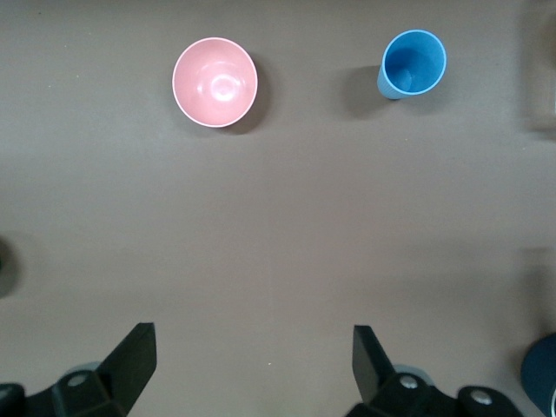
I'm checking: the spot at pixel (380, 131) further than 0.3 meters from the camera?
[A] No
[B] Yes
[B] Yes
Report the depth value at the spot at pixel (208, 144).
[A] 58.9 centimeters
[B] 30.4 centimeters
[A] 58.9 centimeters
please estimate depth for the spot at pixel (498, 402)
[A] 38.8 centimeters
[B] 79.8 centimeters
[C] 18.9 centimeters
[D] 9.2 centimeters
[D] 9.2 centimeters
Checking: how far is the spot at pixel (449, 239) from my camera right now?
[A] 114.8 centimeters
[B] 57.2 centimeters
[B] 57.2 centimeters
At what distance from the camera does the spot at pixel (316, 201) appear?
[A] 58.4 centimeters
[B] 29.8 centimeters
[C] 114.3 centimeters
[A] 58.4 centimeters
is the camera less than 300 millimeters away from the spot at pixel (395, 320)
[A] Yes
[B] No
[B] No
